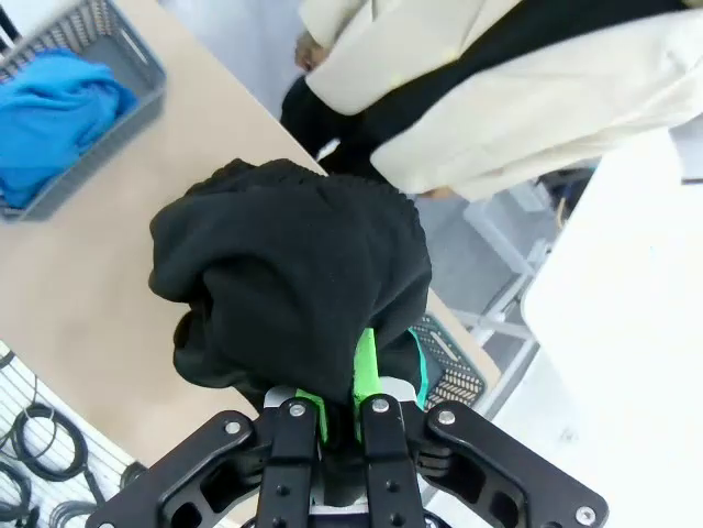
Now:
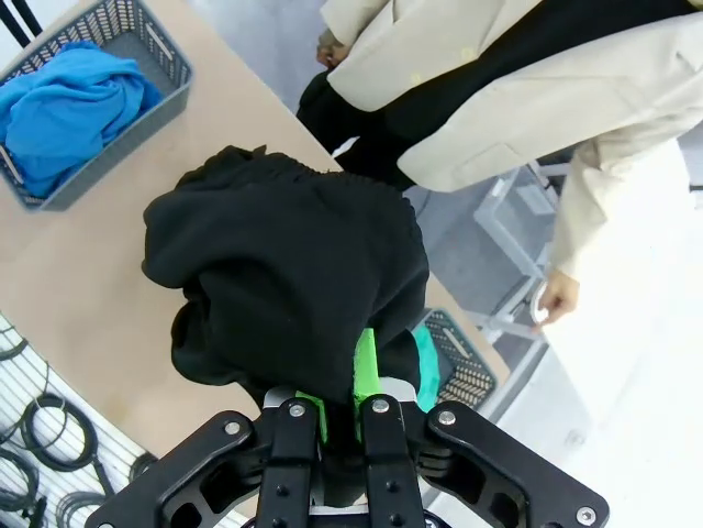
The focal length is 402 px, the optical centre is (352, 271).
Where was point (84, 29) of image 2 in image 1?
[60, 36]
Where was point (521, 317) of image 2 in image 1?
[512, 316]
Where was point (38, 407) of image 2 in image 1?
[28, 417]
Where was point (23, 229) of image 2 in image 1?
[5, 240]
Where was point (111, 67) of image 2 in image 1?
[84, 74]
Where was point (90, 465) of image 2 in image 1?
[81, 475]
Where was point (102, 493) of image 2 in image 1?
[94, 502]
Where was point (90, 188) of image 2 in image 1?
[70, 197]
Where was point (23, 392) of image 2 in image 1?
[13, 402]
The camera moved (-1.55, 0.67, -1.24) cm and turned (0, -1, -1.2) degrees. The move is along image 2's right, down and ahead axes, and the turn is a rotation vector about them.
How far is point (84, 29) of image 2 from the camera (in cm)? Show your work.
Match in image 1: (60, 36)
Lens distortion: too large to triangulate
Estimated depth ~ 43.2 cm
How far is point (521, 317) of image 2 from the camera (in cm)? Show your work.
Match in image 1: (512, 316)
Lens distortion: too large to triangulate
Estimated depth ~ 206.4 cm
